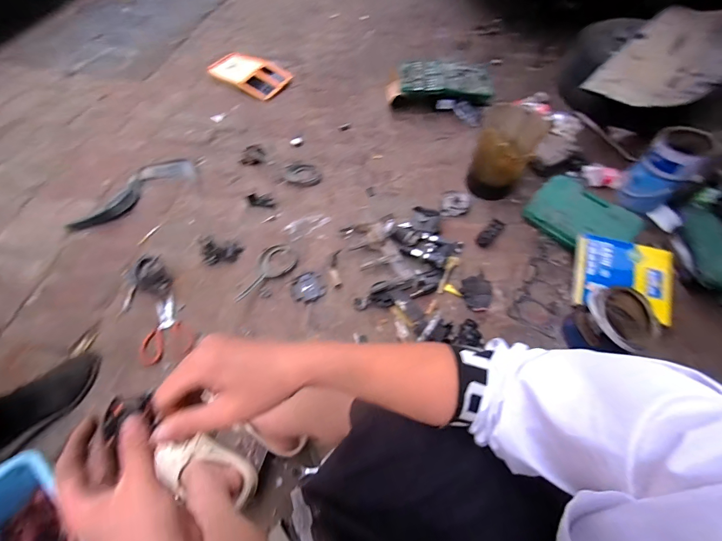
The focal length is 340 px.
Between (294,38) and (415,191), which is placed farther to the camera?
(294,38)

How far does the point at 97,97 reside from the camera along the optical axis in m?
1.381

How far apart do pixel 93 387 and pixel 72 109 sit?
3.806 feet

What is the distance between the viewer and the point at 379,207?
115.4 centimetres

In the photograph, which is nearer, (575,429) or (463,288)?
(575,429)

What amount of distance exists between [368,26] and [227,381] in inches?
77.02

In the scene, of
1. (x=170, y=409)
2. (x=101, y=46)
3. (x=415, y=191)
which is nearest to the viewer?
(x=170, y=409)

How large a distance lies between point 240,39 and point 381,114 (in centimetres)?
85.9

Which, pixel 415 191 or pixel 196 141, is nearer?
pixel 415 191

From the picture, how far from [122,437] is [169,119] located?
4.611 ft

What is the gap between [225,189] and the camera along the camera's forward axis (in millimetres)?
1162

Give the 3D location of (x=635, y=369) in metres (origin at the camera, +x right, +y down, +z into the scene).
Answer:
(0.203, 0.073, 0.250)

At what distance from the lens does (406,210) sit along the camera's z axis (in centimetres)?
115.9

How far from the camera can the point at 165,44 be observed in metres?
1.623

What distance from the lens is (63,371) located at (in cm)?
83.5

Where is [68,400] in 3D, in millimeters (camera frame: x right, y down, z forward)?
(-731, 325, 845)

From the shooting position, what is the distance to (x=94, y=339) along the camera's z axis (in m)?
0.893

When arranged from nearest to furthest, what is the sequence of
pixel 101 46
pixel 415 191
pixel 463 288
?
pixel 463 288, pixel 415 191, pixel 101 46

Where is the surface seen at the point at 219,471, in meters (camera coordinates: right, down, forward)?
(-0.273, 0.387, 0.653)

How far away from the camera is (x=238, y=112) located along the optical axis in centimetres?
137.0

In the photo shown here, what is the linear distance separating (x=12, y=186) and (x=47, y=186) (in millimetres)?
83

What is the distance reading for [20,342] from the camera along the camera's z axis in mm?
852

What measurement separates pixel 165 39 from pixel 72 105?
58.7 cm
